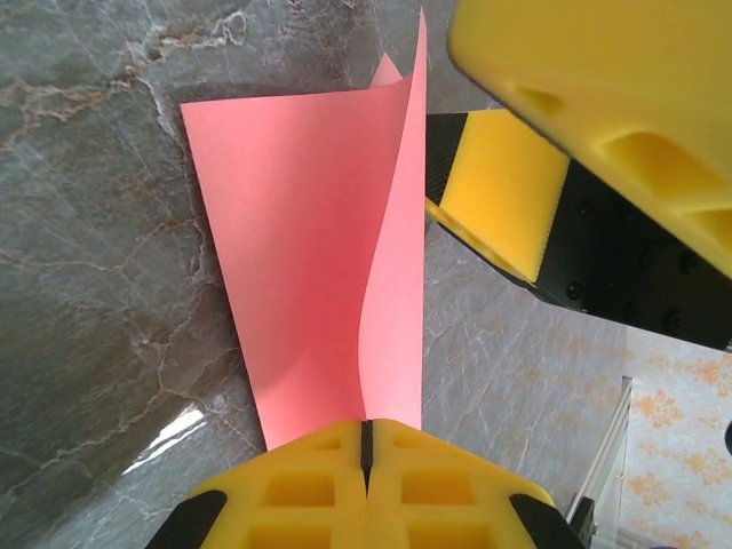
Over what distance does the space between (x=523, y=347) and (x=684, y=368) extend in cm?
44.2

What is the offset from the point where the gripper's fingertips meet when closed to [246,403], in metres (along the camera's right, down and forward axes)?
(-0.029, -0.004, 0.015)

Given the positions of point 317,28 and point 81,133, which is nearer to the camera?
point 81,133

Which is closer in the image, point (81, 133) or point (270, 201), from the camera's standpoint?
point (81, 133)

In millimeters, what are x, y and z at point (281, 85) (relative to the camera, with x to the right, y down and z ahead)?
(-18, -44, 103)

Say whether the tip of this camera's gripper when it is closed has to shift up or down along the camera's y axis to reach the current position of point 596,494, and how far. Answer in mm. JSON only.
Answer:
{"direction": "down", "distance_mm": 215}

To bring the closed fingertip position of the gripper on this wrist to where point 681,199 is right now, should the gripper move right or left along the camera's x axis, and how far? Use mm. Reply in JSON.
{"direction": "right", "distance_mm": 35}

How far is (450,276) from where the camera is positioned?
176mm

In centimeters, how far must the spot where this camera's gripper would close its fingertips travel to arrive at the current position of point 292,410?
2.9

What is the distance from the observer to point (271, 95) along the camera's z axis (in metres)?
0.101

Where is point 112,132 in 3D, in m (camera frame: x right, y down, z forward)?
(-0.043, -0.025, 0.077)

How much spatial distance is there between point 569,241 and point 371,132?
0.233 feet

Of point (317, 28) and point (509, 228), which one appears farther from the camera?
point (509, 228)

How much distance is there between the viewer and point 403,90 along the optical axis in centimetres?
12.8

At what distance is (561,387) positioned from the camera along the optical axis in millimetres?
329

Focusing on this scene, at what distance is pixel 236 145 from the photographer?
0.095m

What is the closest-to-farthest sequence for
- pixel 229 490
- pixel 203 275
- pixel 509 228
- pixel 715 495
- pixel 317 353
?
pixel 229 490
pixel 203 275
pixel 317 353
pixel 509 228
pixel 715 495

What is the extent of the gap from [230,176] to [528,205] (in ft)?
0.294

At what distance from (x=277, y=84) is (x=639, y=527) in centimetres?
85.3

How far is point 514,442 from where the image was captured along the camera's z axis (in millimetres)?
266

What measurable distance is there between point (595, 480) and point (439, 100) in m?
0.508

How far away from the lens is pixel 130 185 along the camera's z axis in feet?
0.266

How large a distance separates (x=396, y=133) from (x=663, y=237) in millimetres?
78

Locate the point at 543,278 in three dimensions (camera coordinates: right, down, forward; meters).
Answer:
(0.057, 0.001, 0.140)

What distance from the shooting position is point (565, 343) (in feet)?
1.054

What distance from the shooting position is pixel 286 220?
4.12 inches

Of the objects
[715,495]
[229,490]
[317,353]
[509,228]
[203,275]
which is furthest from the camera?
[715,495]
